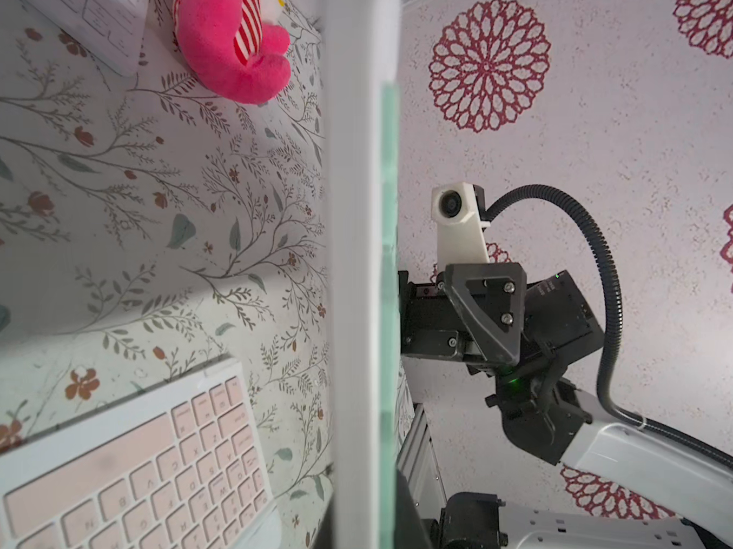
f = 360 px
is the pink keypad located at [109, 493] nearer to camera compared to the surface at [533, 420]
yep
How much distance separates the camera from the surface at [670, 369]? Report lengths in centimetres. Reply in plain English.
The surface at [670, 369] is at a depth of 59.5 centimetres.
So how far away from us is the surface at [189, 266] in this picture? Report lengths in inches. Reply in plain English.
Along the camera's viewing axis, the surface at [189, 266] is 10.4 inches out.
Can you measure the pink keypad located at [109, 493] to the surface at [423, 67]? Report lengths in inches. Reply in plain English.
The distance of the pink keypad located at [109, 493] from the surface at [423, 67] is about 28.5 inches.
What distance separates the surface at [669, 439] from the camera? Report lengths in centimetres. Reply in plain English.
The range from the camera to the surface at [669, 439] is 32.5 centimetres.
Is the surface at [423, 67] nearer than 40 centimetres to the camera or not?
nope
